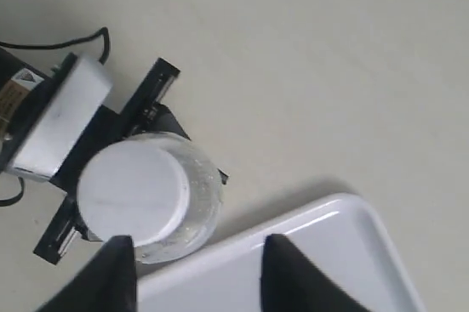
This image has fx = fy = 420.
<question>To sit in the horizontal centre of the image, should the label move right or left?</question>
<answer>Right</answer>
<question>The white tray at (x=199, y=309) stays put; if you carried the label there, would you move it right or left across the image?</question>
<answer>Right</answer>
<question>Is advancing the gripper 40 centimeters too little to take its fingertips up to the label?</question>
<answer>No</answer>
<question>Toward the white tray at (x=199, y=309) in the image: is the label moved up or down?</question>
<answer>Down</answer>
